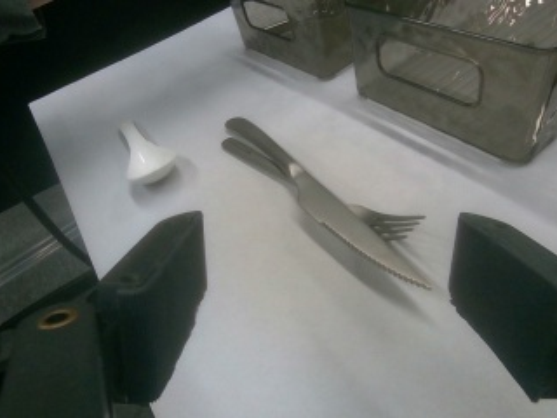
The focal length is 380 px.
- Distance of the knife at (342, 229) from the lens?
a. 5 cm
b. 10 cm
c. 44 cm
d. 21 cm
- d
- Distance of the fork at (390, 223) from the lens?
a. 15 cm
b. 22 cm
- b
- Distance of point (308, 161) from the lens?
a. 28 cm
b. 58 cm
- a
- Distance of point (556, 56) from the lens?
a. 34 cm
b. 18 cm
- b
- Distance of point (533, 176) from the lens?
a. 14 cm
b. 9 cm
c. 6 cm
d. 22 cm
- d
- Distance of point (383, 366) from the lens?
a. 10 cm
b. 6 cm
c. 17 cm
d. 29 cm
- c
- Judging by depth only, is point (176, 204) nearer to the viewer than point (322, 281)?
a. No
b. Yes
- a
